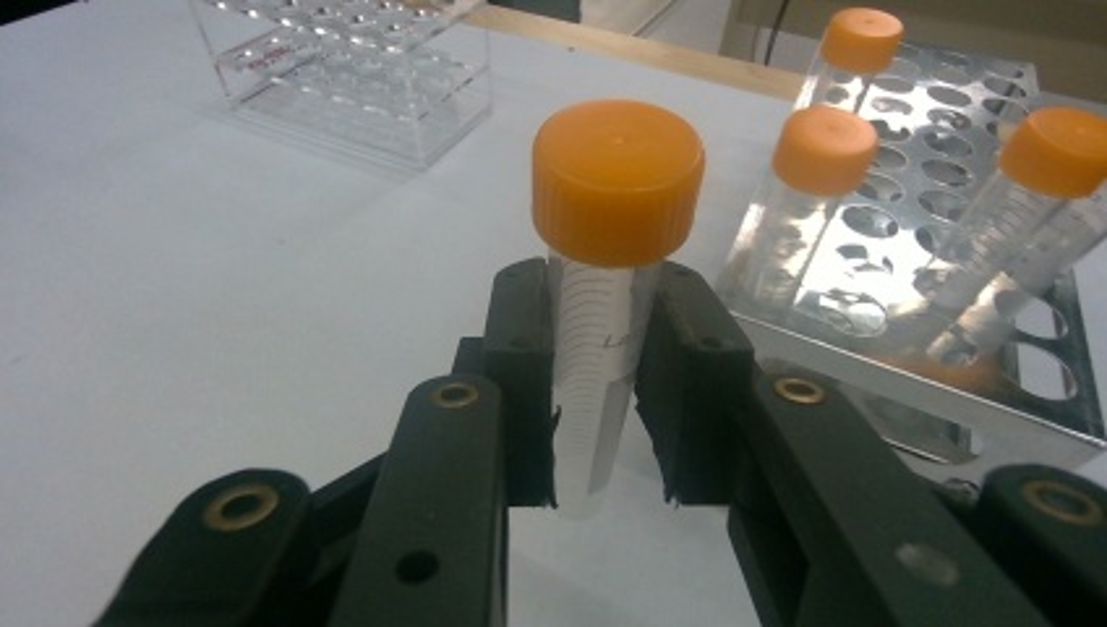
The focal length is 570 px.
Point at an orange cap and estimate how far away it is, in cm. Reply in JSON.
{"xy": [823, 152], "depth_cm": 12.3}
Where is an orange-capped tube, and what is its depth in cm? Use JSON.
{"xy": [862, 35], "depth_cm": 16.5}
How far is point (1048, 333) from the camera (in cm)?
16.0
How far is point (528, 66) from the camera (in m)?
0.428
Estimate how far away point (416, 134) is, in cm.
31.4
